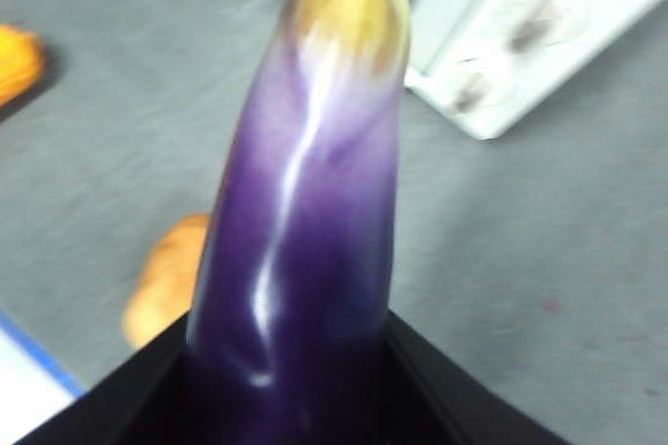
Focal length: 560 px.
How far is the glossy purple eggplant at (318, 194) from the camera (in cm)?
9.0
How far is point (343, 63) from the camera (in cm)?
8.6
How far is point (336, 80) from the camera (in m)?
0.086
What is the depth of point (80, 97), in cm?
41.4
